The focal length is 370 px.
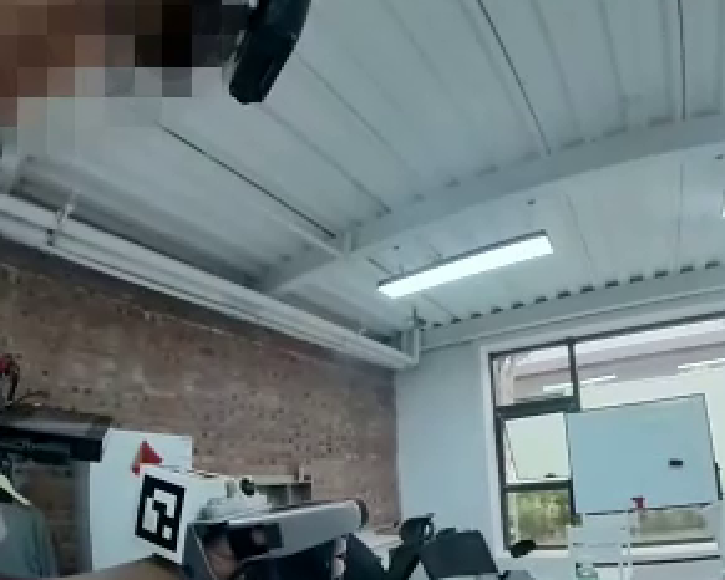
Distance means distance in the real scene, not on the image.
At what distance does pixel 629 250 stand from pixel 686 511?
246.6cm

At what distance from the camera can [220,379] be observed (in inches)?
113.50

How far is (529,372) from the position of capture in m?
3.644

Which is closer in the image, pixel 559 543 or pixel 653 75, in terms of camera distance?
pixel 653 75

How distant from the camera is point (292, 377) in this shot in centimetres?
338.3

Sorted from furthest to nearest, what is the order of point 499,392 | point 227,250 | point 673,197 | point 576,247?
point 499,392 → point 227,250 → point 576,247 → point 673,197

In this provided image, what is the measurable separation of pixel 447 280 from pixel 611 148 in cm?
127.6

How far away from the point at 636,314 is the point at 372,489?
3222mm

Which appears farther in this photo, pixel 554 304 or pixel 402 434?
pixel 402 434

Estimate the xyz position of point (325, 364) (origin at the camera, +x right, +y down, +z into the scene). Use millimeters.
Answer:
(-375, 703, 3709)

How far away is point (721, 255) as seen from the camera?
2.294 metres

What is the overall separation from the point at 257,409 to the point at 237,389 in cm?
22.4

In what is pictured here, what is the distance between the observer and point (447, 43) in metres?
1.505

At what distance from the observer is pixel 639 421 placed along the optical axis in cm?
224.5

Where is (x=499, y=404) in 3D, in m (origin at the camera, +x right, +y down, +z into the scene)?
(1.439, 1.217, 3.728)

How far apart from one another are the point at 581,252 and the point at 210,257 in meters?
2.904

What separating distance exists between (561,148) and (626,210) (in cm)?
77.0

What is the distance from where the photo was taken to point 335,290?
3544mm

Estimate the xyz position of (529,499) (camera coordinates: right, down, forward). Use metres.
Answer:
(1.600, 2.109, 3.124)

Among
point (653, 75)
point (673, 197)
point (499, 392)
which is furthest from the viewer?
point (499, 392)

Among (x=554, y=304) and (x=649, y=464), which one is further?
(x=554, y=304)

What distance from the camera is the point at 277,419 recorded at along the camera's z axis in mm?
3111

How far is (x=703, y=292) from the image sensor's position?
246.6 cm
